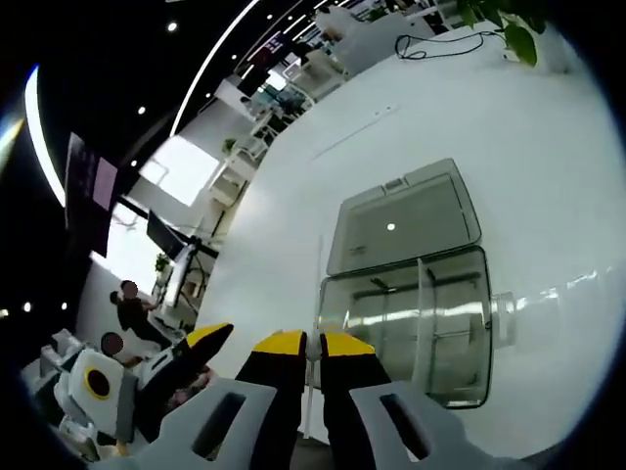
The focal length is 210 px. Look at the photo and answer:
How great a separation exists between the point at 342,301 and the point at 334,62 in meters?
2.553

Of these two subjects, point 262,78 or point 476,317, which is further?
point 262,78

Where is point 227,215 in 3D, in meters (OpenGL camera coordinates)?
(-1.971, 0.541, -4.421)

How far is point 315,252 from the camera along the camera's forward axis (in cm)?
33.0

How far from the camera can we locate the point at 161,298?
2.170m

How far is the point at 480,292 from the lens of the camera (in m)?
0.132

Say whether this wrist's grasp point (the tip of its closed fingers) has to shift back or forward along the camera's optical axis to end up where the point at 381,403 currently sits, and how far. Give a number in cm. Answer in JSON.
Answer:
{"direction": "back", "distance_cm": 7.7}

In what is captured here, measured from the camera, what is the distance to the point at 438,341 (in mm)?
141

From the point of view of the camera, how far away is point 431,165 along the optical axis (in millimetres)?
198

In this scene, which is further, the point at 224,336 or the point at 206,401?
the point at 224,336

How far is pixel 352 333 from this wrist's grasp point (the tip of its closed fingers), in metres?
0.101

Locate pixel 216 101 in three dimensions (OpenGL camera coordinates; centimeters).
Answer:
(-296.4, 422.1, -477.1)

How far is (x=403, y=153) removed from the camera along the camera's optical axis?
28.9 centimetres

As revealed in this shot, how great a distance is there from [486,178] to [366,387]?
0.241 metres

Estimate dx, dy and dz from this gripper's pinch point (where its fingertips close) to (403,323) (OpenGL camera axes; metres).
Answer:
(0.082, -0.019, -0.049)

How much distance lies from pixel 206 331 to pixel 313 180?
0.388 meters

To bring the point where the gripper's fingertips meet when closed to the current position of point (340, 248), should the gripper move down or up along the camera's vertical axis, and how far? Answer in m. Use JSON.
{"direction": "up", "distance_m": 0.051}

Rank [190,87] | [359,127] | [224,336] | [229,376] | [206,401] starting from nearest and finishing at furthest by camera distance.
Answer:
[206,401], [224,336], [229,376], [359,127], [190,87]

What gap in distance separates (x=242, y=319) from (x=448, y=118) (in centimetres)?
54.3

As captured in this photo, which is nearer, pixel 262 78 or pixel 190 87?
pixel 262 78

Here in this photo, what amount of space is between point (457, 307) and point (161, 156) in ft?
19.187

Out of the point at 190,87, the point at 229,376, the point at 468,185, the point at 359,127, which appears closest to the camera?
the point at 468,185

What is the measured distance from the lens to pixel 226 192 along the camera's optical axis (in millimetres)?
4289

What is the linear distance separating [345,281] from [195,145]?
5850 mm

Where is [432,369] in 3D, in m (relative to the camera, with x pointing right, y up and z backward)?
(0.102, -0.112, -0.130)

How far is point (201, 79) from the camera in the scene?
332.3 cm

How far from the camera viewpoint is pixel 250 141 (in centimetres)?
314.4
